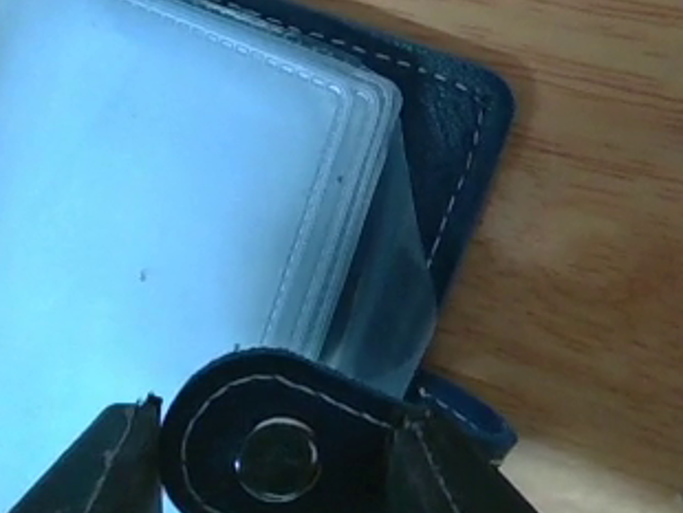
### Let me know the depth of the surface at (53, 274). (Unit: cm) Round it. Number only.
12

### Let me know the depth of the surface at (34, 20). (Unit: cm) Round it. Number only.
11

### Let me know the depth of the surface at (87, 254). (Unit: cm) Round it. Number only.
12

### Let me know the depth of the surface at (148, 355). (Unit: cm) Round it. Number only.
12

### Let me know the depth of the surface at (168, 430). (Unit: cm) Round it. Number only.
9

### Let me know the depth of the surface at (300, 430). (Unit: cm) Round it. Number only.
10

